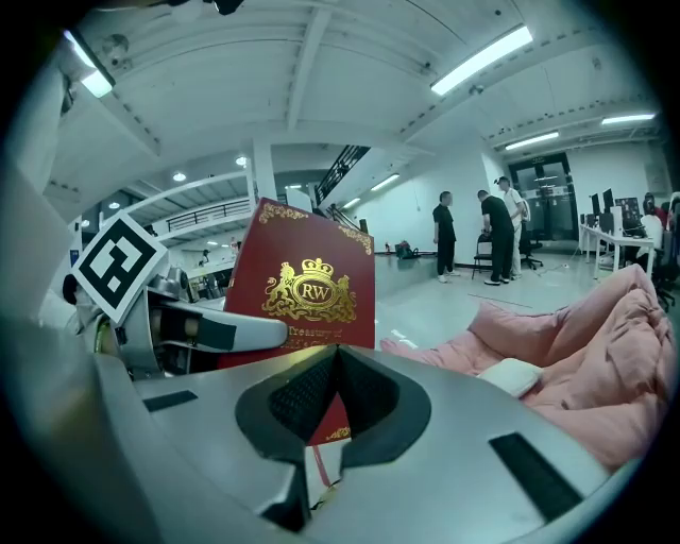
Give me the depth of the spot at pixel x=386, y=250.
Around 210.3 in
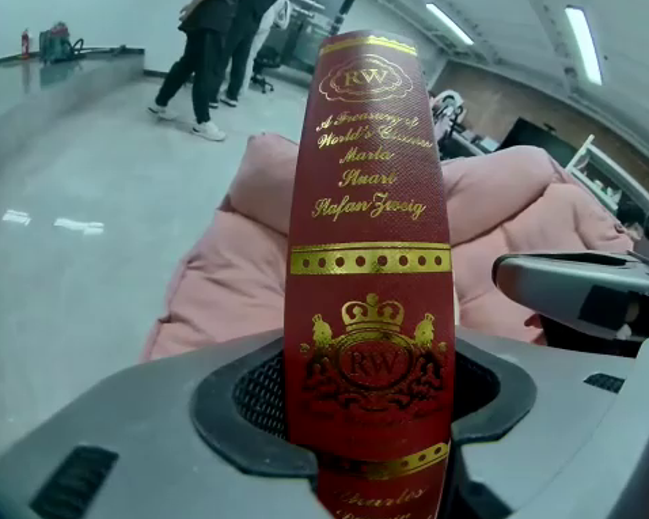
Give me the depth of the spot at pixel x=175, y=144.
Around 43.9 in
